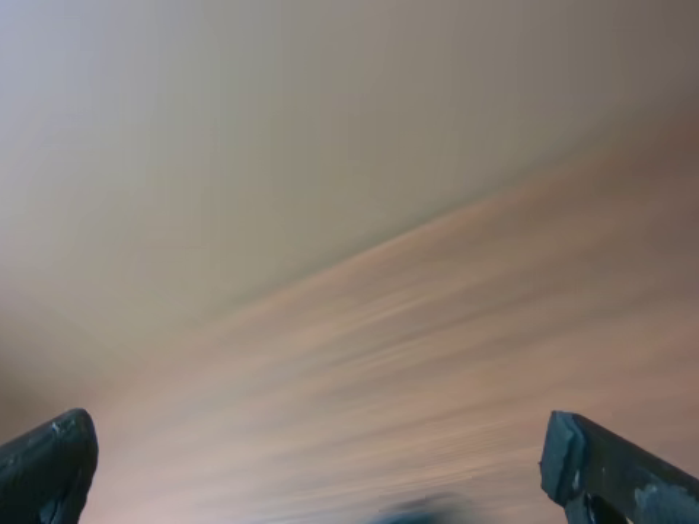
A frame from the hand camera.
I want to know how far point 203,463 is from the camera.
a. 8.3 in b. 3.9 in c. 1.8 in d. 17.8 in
d
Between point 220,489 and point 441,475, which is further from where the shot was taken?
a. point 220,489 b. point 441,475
a
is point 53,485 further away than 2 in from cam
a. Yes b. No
a
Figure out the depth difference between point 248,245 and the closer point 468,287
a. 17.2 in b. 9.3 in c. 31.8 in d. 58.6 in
b
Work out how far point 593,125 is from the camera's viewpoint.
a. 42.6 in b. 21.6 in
b
